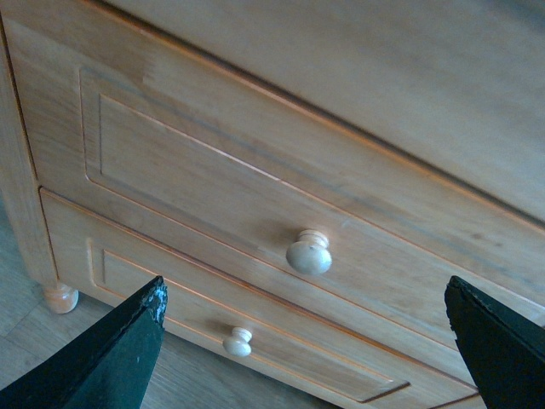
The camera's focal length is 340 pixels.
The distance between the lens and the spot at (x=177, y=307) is 302 millimeters.
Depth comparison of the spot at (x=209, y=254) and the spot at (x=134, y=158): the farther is the spot at (x=209, y=254).
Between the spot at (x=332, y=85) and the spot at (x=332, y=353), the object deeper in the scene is the spot at (x=332, y=353).
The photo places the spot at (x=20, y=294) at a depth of 423 millimeters.
